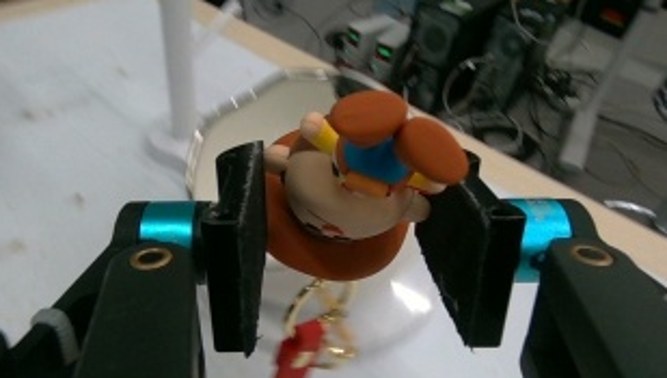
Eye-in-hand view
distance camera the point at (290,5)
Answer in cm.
223.1

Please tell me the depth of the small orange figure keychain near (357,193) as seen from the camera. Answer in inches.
3.9

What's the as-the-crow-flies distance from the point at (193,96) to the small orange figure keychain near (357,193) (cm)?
27.7

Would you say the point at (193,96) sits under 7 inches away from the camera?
No.

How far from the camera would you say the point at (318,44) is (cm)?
196.1

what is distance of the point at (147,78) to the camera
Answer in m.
0.445

